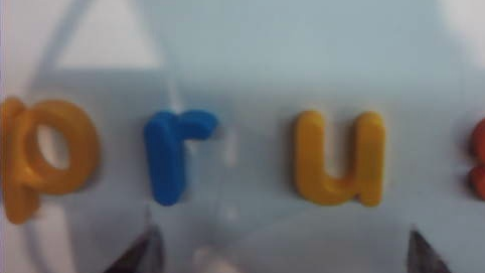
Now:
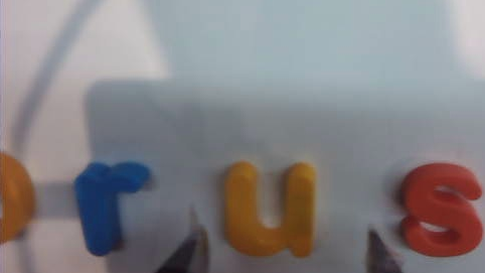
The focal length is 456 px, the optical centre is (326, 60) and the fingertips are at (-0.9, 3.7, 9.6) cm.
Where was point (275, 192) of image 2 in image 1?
[343, 141]
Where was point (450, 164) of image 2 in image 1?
out of view
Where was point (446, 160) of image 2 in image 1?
out of view
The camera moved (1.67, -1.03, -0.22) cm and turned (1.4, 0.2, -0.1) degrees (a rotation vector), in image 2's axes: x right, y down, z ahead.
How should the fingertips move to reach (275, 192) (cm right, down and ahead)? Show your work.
Match in image 1: (343, 141)
Lens distortion: small
Without the rotation = (343, 141) rotated by (-1.4, -0.2, 0.1) degrees = (341, 153)
Shift in x = 341 - 275 = 66 px
Pixels from centre = 341 - 326 = 15 px
Depth = (focal length * move right - pixels from centre * move ahead) / shift = (456 * 1.67 - 15 * (-0.22)) / 66 = (761.52 - (-3.3)) / 66 = 764.82 / 66 = 11.6 cm
Right of the camera = (x - centre x) * depth / focal length = (275 - 326) * 11.6 / 456 = -1.3 cm
Down from the camera = (y - centre y) * depth / focal length = (192 - 60) * 11.6 / 456 = 3.4 cm
From the fingertips = (right, down, depth) - fingertips = (-1.3, 3.4, 11.6) - (-0.9, 3.7, 9.6) = (-0.4, -0.3, 2.0) cm
Between the fingers? no
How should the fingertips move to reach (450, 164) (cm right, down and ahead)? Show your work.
Match in image 1: out of view, so can't triangulate
Depth by eye ≈ 11.4 cm
Right of the camera = (x - centre x) * depth / focal length = (450 - 326) * 11.4 / 456 = 3.1 cm
Down from the camera = (y - centre y) * depth / focal length = (164 - 60) * 11.4 / 456 = 2.6 cm
From the fingertips = (right, down, depth) - fingertips = (3.1, 2.6, 11.4) - (-0.9, 3.7, 9.6) = (4.0, -1.1, 1.8) cm
Between the fingers? no
